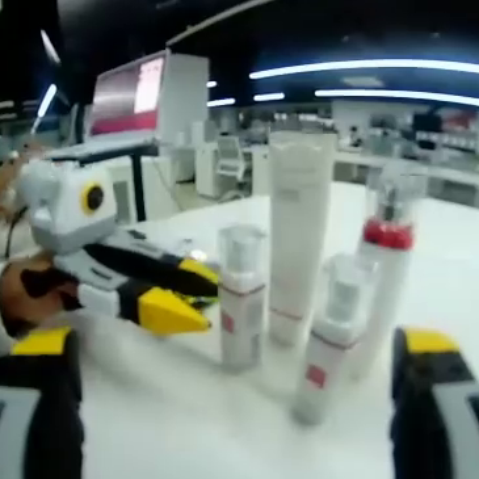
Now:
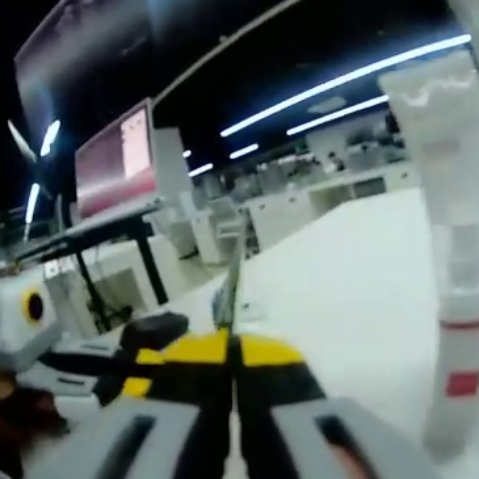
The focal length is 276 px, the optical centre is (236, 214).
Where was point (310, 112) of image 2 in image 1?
[343, 81]
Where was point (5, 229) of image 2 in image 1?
[16, 119]
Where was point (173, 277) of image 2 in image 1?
[156, 199]
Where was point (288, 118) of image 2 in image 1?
[319, 80]
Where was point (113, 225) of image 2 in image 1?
[113, 151]
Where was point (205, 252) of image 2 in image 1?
[200, 183]
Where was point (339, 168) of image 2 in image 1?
[353, 144]
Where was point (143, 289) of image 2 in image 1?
[131, 203]
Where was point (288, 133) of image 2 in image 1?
[316, 93]
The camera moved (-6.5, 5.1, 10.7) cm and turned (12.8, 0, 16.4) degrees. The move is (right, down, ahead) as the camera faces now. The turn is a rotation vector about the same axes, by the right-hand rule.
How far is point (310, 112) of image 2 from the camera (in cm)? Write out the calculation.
In image 1: (343, 81)
Lens distortion: too large to triangulate
Depth by eye ~ 514.1 cm
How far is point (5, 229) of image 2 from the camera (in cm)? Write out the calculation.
In image 1: (16, 119)
Lens distortion: too large to triangulate
Depth by eye ~ 393.5 cm
